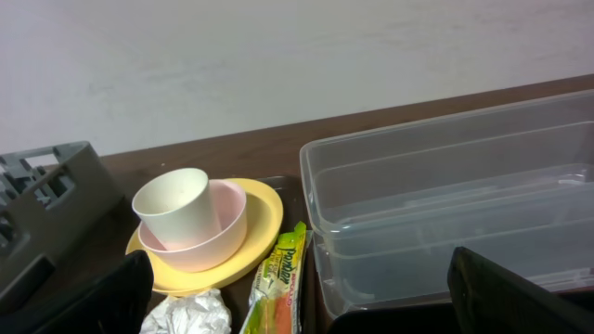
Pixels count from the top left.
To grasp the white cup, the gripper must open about 64 millimeters.
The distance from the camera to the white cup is 275 millimeters.
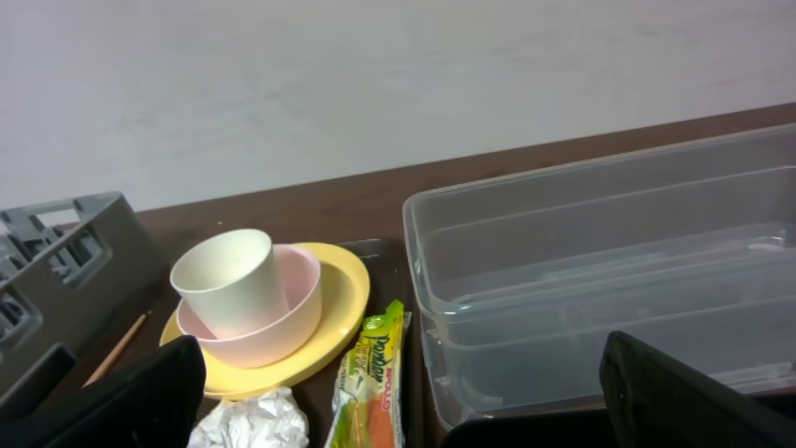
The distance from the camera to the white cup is 282 millimeters.
